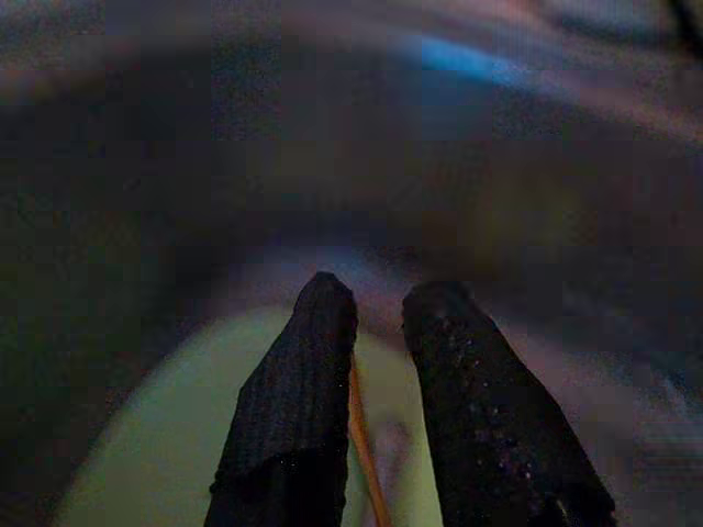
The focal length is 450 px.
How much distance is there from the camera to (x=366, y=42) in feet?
0.714

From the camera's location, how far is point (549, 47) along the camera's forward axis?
239mm

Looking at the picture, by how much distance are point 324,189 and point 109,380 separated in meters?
0.151

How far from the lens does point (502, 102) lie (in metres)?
0.220

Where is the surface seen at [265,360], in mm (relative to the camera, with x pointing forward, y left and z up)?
(73, 14, -16)

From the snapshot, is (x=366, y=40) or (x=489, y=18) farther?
(x=489, y=18)

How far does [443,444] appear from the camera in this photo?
0.068 meters

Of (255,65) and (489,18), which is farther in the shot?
(489,18)

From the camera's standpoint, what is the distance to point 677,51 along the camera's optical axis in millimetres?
232

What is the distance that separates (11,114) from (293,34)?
126 mm

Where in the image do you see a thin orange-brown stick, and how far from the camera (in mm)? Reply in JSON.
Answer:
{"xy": [363, 439], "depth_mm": 240}

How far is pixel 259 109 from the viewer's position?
0.712 ft

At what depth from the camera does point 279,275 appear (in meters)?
0.280

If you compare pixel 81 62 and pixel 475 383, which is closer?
pixel 475 383

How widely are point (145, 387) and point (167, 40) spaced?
17.0cm

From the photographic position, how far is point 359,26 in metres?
0.224

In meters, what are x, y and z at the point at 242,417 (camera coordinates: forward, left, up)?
(0.065, 0.016, -0.023)

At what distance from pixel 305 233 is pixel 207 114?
9.9cm
